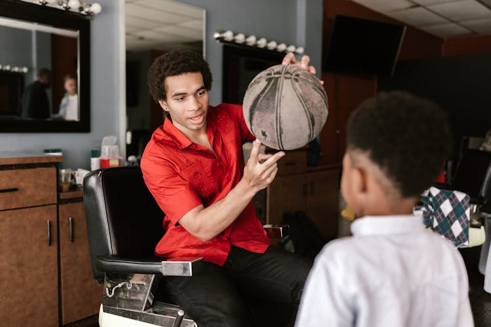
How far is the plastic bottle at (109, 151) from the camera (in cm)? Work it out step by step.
Edges: (109, 135), (111, 167)
Physical size ≈ 21.1 cm
Size in the image = √((111 - 109)² + (167 - 135)²) = 32 px
Focal length ≈ 430 px
Distance = focal length · physical size / size in the image = 430 · 21.1 / 32 = 283.5 cm
